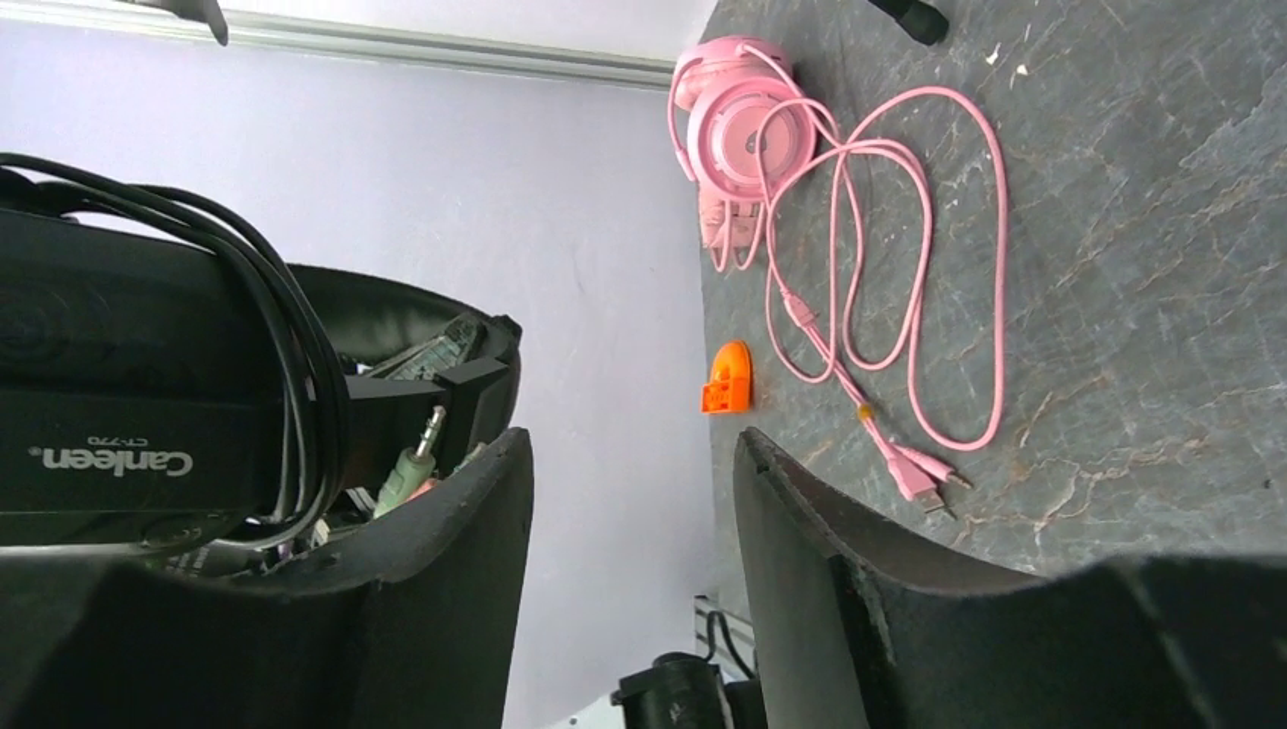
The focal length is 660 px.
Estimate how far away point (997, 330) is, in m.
0.312
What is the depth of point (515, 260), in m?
0.859
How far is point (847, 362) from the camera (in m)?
0.482
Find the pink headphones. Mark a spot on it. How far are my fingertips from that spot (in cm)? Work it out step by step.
Where the fingertips would meet: pixel (633, 440), depth ≈ 15.0 cm
Pink headphones: pixel (730, 84), depth ≈ 49.9 cm
Forward = object depth − fingertip depth = 49.9 − 15.0 = 34.9 cm
Right of the fingertips ≈ 7.1 cm
Down from the fingertips ≈ -23.2 cm
Straight-line distance = √(forward² + right² + down²) = √(34.9² + 7.1² + (-23.2)²) = 42.5 cm
